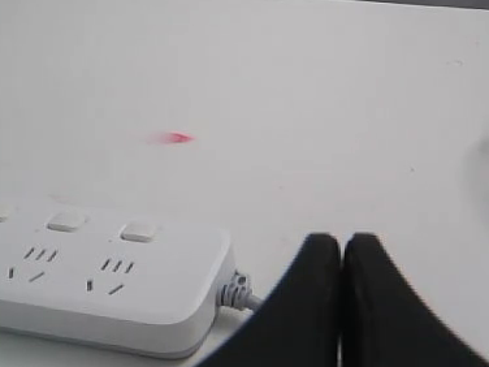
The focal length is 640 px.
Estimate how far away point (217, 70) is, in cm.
56.3
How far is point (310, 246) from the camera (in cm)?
10.7
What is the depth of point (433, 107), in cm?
51.6
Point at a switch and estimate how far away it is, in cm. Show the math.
Pixel: (64, 221)
Edge pixels: (50, 221), (85, 221)
Apparent size = 85 − 50 = 35 px
Physical size ≈ 1.9 cm
Depth = focal length × physical size ÷ apparent size = 640 × 1.9 ÷ 35 = 34.7 cm
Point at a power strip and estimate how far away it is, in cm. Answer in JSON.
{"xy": [102, 277], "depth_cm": 31.7}
